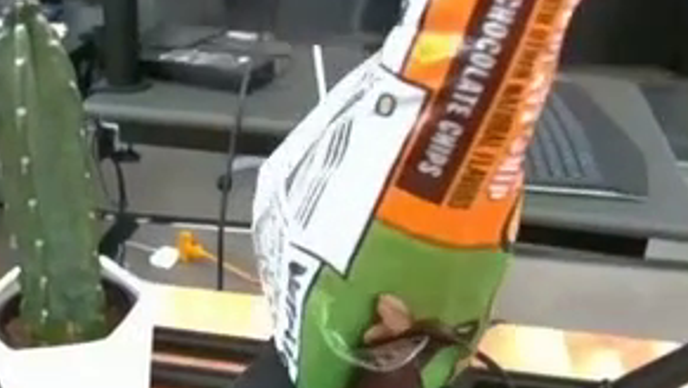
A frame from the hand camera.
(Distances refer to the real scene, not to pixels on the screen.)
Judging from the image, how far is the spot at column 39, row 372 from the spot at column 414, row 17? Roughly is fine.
about 21 inches
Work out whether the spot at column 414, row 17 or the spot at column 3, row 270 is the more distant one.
the spot at column 3, row 270
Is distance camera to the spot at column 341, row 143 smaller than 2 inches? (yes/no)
no
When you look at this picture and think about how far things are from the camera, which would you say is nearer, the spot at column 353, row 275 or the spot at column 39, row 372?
the spot at column 353, row 275
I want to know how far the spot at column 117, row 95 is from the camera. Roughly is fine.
about 42 inches
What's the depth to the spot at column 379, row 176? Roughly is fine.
about 3 inches
